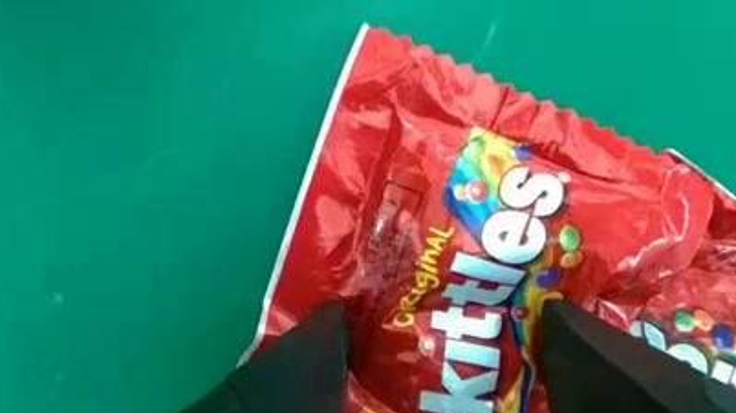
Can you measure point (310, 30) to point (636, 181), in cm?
6.1 centimeters
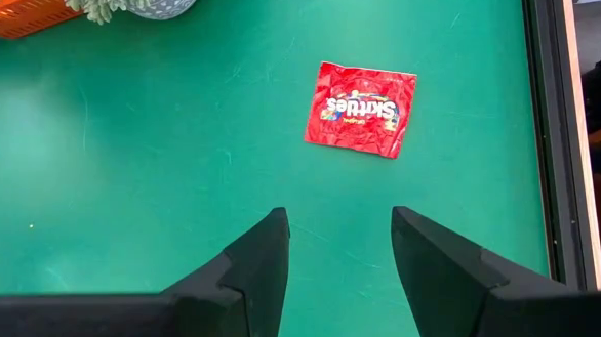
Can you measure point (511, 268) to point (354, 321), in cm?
24.1 centimeters
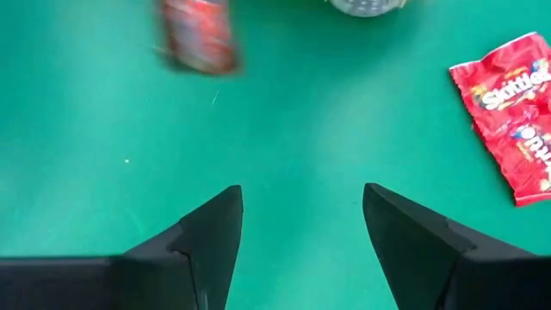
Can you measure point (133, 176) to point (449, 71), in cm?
31.1 centimeters
